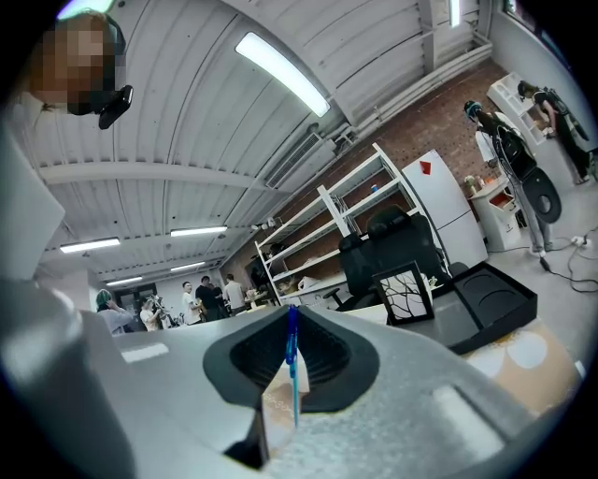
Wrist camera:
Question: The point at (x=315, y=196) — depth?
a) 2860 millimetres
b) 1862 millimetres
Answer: a)

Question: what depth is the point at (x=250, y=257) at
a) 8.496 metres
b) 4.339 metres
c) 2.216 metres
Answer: b)

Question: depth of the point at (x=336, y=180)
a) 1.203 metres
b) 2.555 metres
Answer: b)

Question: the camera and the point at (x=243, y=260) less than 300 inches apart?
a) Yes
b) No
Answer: a)

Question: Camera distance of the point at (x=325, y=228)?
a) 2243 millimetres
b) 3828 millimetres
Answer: a)

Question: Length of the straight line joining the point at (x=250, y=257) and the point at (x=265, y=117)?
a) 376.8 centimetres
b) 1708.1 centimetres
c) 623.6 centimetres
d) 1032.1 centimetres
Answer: a)

